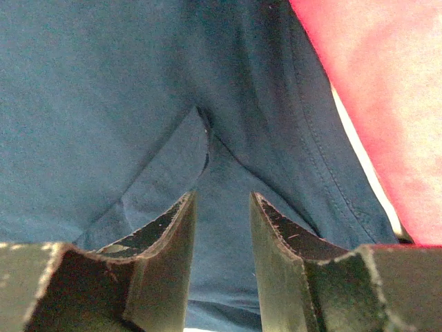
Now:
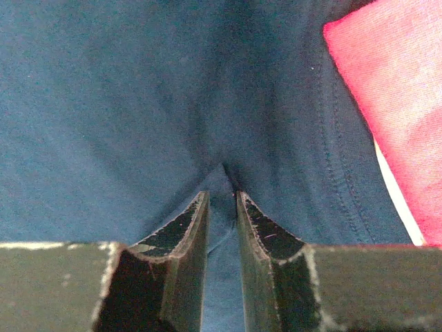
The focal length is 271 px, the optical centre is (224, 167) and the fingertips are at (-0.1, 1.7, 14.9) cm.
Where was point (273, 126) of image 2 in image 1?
[238, 67]
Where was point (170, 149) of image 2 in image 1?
[150, 94]
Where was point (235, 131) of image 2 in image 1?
[205, 73]
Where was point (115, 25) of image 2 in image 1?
out of view
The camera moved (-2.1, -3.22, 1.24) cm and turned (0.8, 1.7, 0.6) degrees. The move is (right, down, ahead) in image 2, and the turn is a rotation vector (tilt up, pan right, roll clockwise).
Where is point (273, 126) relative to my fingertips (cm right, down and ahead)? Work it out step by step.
Same point in image 1: (238, 67)
Lens distortion: small
Corrected for the turn = (238, 67) rotated by (-0.8, -1.7, -0.6) degrees = (229, 71)
Disparity in y = 71 - 126 = -55 px
Pixels from centre = 71 - 167 = -96 px
Depth = (focal length × move down - pixels from centre × move ahead) / disparity = (271 × (-3.22) - (-96) × 1.24) / (-55) = (-872.62 - (-119.04)) / (-55) = -753.58 / (-55) = 13.7 cm
Right of the camera = (x - centre x) × depth / focal length = (273 - 224) × 13.7 / 271 = 2.5 cm
Down from the camera = (y - centre y) × depth / focal length = (126 - 167) × 13.7 / 271 = -2.1 cm
Offset = (right, down, depth) - fingertips = (2.5, -2.1, 13.7) - (-0.1, 1.7, 14.9) = (2.6, -3.8, -1.2) cm
Would the fingertips close on that exact spot? no
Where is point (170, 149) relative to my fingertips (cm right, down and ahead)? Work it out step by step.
Same point in image 1: (150, 94)
Lens distortion: small
Corrected for the turn = (150, 94) rotated by (-0.8, -1.7, -0.6) degrees = (141, 98)
Disparity in y = 98 - 149 = -51 px
Pixels from centre = 98 - 167 = -69 px
Depth = (focal length × move down - pixels from centre × move ahead) / disparity = (271 × (-3.22) - (-69) × 1.24) / (-51) = (-872.62 - (-85.56)) / (-51) = -787.06 / (-51) = 15.4 cm
Right of the camera = (x - centre x) × depth / focal length = (170 - 224) × 15.4 / 271 = -3.1 cm
Down from the camera = (y - centre y) × depth / focal length = (149 - 167) × 15.4 / 271 = -1.0 cm
Offset = (right, down, depth) - fingertips = (-3.1, -1.0, 15.4) - (-0.1, 1.7, 14.9) = (-3.0, -2.7, 0.5) cm
Would the fingertips close on that exact spot? no
